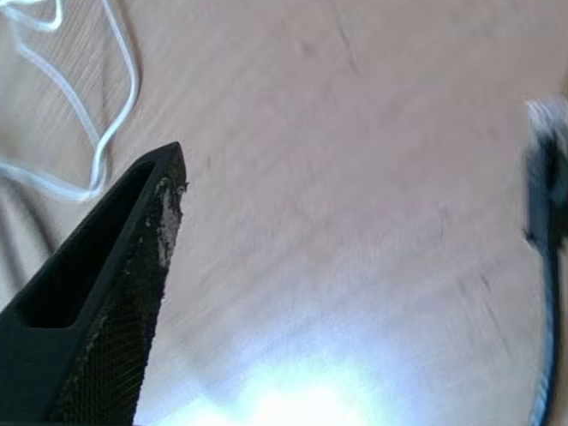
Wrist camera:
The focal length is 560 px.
Input: Can you measure the point at (174, 103) to the point at (141, 143)?
(A) 20.5 centimetres
(B) 3.3 centimetres
(C) 6.1 centimetres
(D) 11.2 centimetres
Output: B
Input: Of the point at (261, 203) and the point at (55, 122), which is a longer way from the camera?
(A) the point at (55, 122)
(B) the point at (261, 203)
Output: A
Input: Give the depth of the point at (212, 69) relative to the camera.
(A) 44.1 centimetres
(B) 77.5 centimetres
(C) 25.1 centimetres
(D) 14.3 centimetres
Output: C
Input: In terms of distance from the camera, does the point at (4, 352) exceed the point at (180, 43)?
(A) Yes
(B) No
Output: B
Input: What's the camera's distance to the point at (174, 103)?
(A) 101.5 centimetres
(B) 52.5 centimetres
(C) 27.2 centimetres
(D) 14.1 centimetres
Output: C
